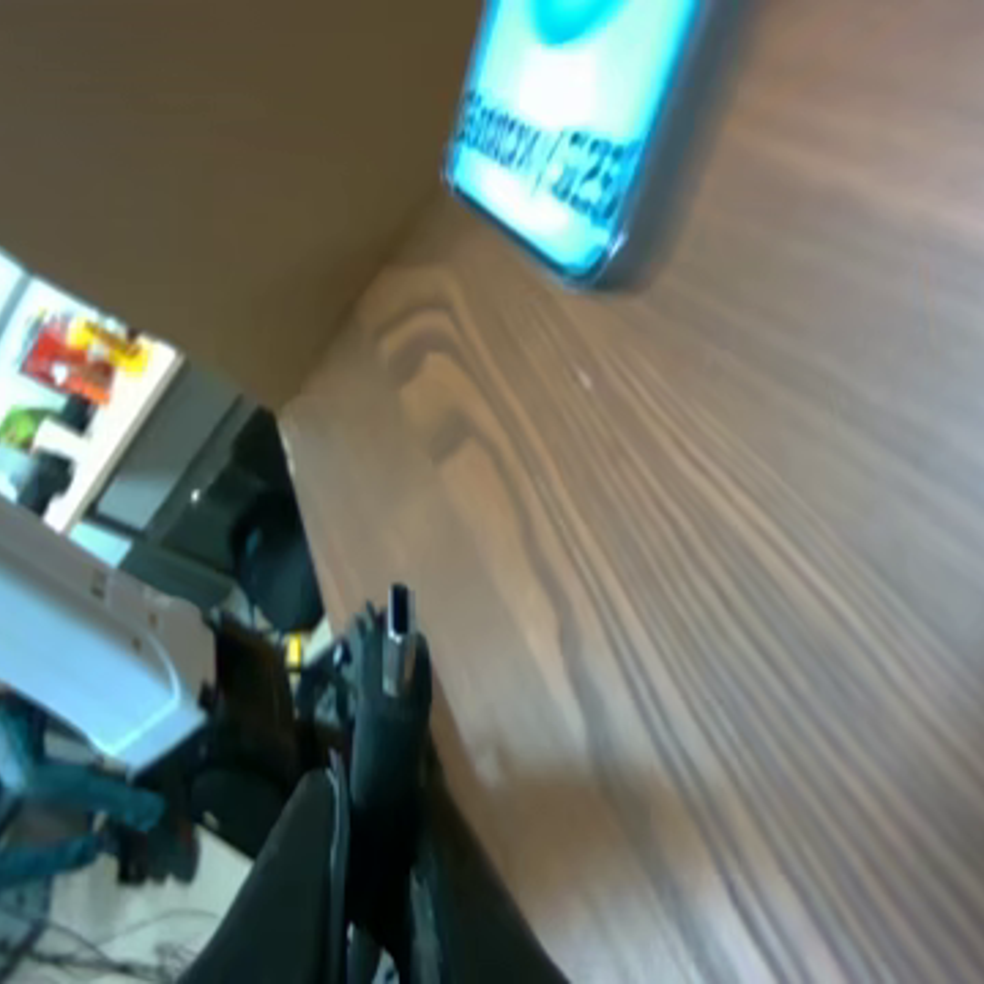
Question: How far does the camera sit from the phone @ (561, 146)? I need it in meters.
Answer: 0.110m

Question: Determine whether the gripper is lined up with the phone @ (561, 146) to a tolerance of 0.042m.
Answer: nope

